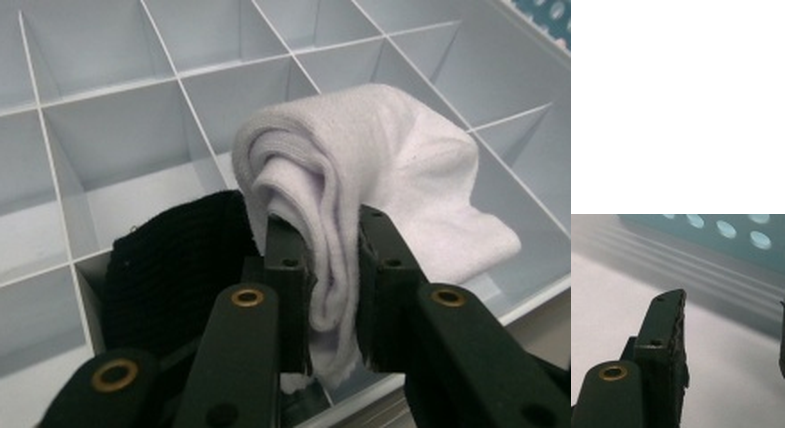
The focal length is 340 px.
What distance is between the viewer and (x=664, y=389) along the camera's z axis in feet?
0.251

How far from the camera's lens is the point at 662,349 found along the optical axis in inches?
2.91

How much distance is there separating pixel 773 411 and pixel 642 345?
6.7cm

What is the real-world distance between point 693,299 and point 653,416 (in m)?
0.077

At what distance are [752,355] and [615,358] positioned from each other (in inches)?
2.23

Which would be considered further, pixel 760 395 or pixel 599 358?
pixel 599 358

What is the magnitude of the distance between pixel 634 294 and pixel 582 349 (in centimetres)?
3.3

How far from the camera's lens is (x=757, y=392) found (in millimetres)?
124

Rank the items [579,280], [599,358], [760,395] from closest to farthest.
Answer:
[760,395]
[599,358]
[579,280]

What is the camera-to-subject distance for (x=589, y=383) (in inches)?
2.74

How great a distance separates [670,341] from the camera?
0.078 m

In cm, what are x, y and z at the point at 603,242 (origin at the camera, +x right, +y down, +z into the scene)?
(-3.9, -4.1, 17.7)

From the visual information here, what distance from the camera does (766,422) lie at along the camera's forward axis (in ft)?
0.390

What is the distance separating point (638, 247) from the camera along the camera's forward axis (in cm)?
16.9

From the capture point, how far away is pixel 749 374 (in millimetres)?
128

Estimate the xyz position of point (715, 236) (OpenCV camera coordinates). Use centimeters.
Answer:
(1.6, -3.6, 14.2)

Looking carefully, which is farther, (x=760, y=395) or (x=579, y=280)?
(x=579, y=280)

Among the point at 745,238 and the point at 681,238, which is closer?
the point at 745,238

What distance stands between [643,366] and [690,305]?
0.075 meters

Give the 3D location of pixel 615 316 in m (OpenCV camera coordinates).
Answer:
(-0.028, -0.002, 0.155)

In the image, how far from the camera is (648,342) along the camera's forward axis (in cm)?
7.6

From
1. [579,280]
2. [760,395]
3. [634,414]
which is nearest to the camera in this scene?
[634,414]
